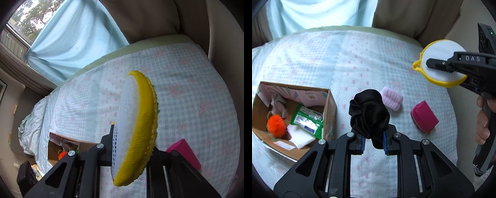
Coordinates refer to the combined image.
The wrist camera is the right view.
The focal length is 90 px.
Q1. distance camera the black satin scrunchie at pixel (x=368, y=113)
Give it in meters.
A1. 0.09 meters.

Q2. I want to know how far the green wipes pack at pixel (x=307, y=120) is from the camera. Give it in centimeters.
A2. 20 centimeters.

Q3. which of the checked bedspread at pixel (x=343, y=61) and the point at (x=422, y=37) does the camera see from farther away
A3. The point at (x=422, y=37).

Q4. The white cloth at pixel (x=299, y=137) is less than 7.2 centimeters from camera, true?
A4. No.

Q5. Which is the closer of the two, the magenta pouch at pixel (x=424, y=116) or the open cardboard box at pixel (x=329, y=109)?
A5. The open cardboard box.

